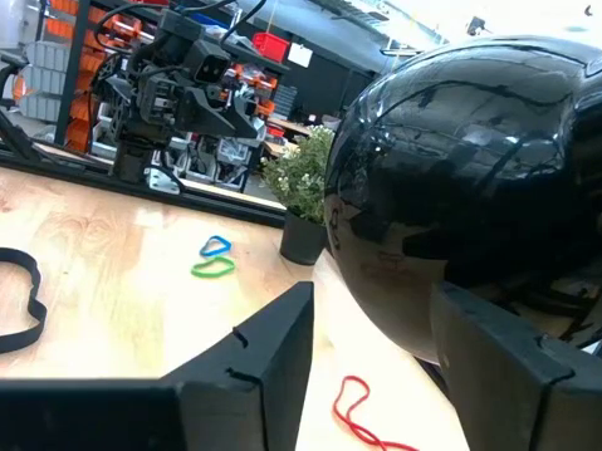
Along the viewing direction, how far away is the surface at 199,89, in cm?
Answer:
Depth: 55 cm.
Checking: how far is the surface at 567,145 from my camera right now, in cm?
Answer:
9 cm, roughly.
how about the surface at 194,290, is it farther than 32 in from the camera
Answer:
No.
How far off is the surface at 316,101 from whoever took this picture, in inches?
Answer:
Its depth is about 160 in.
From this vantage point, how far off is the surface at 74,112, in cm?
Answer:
Looks like 221 cm.
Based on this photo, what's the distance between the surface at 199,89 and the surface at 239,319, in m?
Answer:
approx 0.31 m
